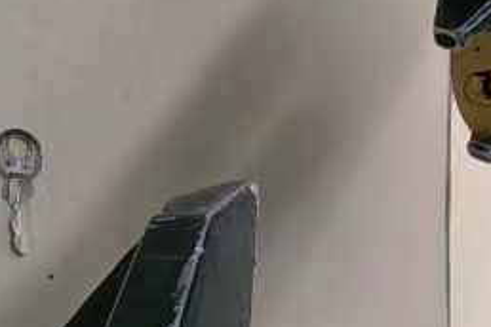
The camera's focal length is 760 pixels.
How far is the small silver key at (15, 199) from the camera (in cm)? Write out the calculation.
True size ≈ 2.4 cm
Opposite edges: (15, 130), (15, 253)
Size in the image = 253 − 130 = 123 px
Distance = focal length × true size ÷ size in the image = 760 × 2.4 ÷ 123 = 14.8 cm
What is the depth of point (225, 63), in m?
0.214
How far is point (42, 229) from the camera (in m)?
0.150
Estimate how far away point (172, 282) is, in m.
0.071
